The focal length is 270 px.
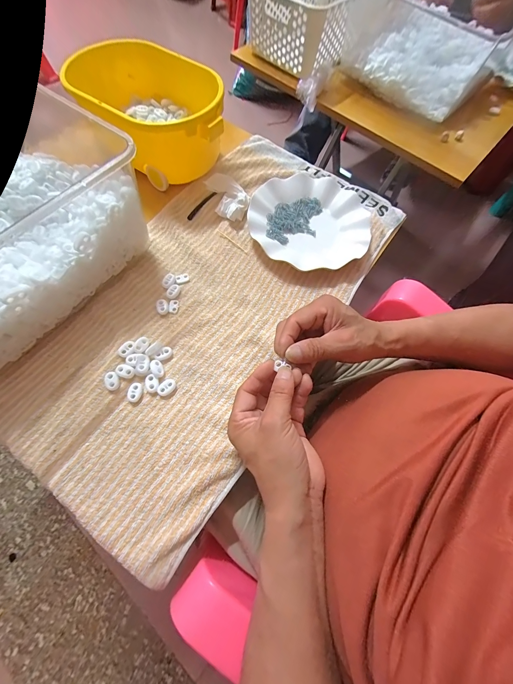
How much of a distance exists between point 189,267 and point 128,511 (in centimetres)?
30.5

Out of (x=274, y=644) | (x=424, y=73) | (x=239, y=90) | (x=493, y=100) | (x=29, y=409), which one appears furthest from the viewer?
(x=239, y=90)

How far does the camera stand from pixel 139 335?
347 millimetres

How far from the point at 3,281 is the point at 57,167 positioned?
0.611 ft

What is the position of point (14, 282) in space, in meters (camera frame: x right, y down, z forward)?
(-0.248, -0.061, 0.277)

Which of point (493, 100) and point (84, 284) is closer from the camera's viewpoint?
point (84, 284)

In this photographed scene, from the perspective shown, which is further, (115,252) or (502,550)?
(115,252)

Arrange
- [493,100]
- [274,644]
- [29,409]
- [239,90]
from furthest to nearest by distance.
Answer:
1. [239,90]
2. [493,100]
3. [29,409]
4. [274,644]

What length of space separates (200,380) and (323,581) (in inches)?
8.70

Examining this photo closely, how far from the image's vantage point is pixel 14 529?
683mm

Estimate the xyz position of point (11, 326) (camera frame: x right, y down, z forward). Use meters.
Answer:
(-0.257, -0.016, 0.284)

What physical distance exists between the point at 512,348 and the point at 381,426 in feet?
0.65

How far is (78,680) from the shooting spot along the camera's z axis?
58.3 centimetres

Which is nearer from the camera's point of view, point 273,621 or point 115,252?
point 273,621

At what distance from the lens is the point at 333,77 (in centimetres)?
56.9

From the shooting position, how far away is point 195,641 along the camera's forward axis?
24.2 centimetres

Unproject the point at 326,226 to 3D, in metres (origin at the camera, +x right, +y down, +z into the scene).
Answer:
(0.111, -0.181, 0.424)

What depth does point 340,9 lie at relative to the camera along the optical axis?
0.51 meters

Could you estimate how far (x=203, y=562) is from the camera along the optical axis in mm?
277

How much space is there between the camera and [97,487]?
283mm

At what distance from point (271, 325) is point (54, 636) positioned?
873mm

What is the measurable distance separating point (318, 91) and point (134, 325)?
0.61 m

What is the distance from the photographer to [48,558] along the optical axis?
66.4cm
